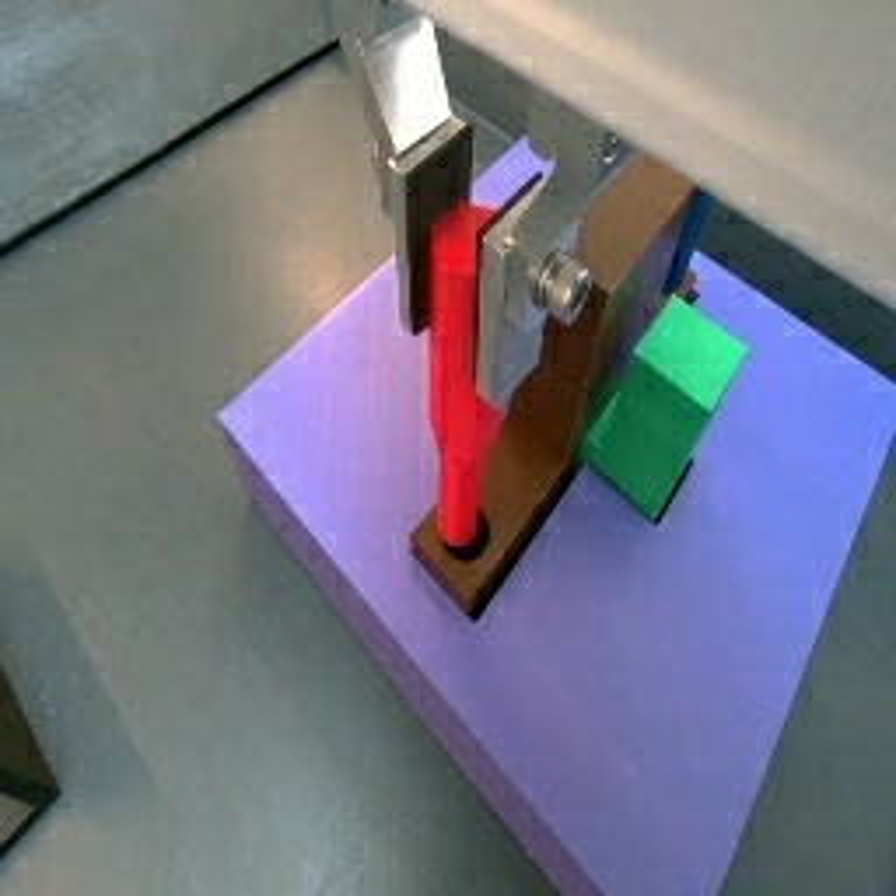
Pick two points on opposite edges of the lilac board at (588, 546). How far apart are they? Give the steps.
True span ≈ 23.8 cm
Edge pixels: (407, 695), (832, 347)
Span in pixels = sqrt((832 - 407)^2 + (695 - 347)^2) = 549 px
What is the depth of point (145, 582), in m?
0.263
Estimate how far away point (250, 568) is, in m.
0.267
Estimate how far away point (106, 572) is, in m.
0.265
